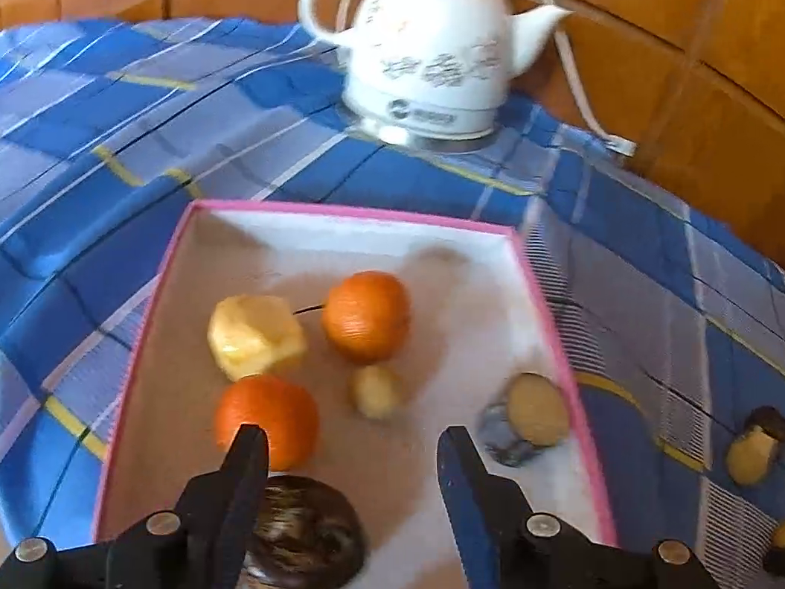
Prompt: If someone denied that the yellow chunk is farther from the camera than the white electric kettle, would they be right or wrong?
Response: right

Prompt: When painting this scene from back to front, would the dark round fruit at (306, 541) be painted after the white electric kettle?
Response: yes

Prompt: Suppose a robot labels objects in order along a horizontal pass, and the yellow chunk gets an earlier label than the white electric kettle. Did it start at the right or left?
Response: left

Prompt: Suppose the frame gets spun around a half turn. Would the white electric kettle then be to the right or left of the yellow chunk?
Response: left

